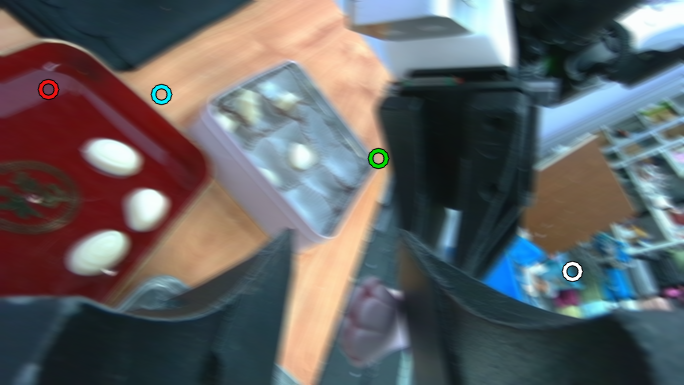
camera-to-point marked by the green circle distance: 619 mm
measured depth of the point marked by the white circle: 3616 mm
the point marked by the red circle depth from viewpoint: 275 mm
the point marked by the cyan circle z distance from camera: 351 mm
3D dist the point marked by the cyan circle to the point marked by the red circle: 93 mm
